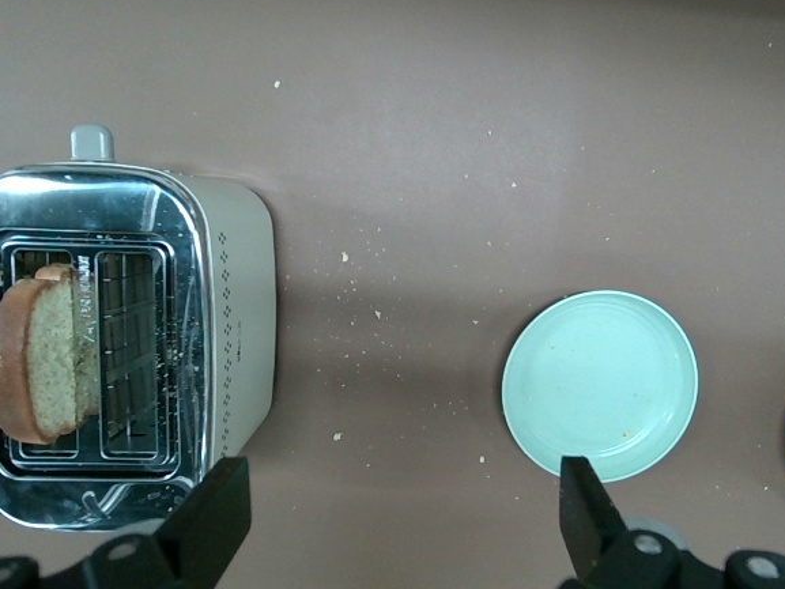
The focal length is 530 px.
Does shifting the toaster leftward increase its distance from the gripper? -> Yes.
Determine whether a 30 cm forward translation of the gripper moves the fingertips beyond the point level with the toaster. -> Yes.
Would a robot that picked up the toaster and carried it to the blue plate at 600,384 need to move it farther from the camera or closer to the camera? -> farther
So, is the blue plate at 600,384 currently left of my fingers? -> No.
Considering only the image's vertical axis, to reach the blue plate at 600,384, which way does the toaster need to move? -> down
